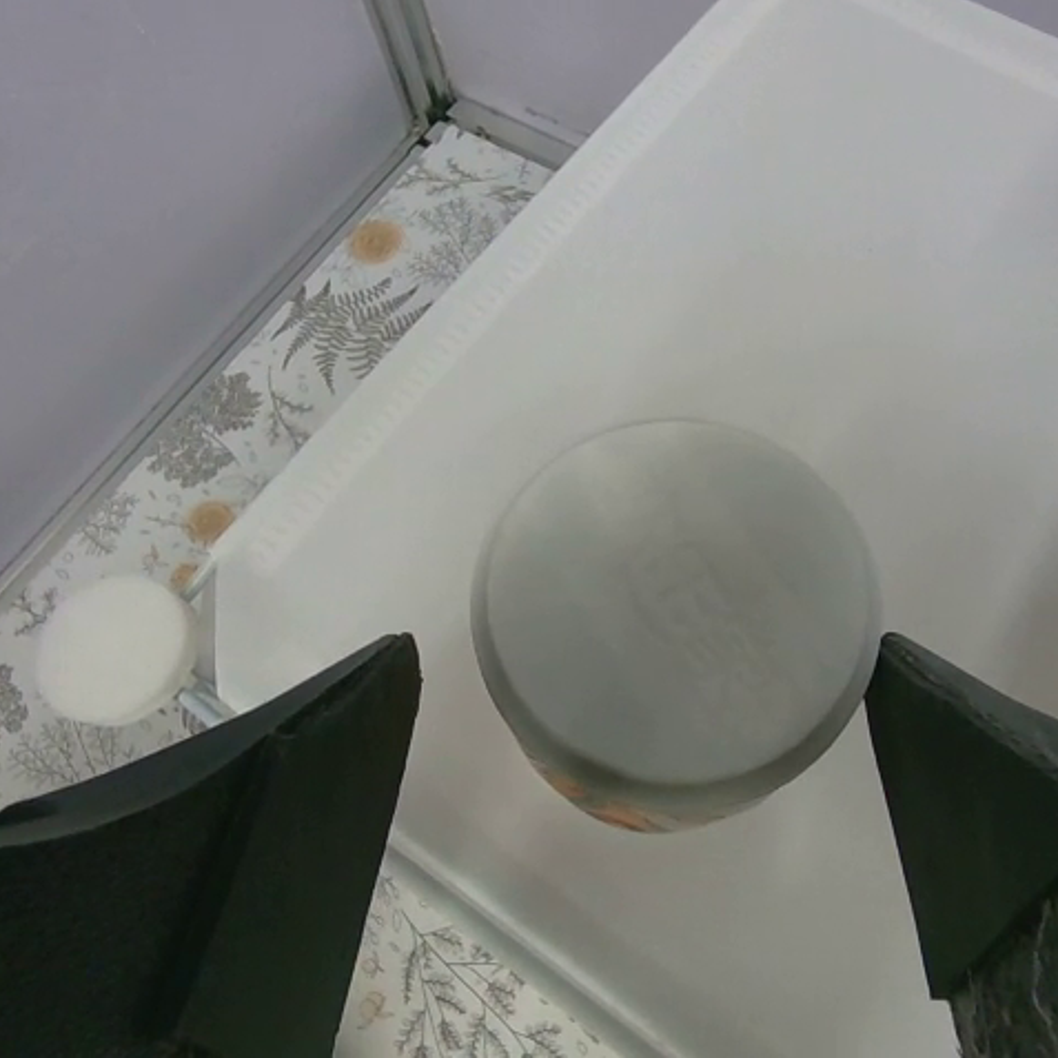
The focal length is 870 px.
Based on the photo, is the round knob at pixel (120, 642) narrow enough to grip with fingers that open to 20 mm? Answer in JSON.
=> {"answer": false}
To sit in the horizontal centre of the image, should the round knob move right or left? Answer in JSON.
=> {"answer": "right"}
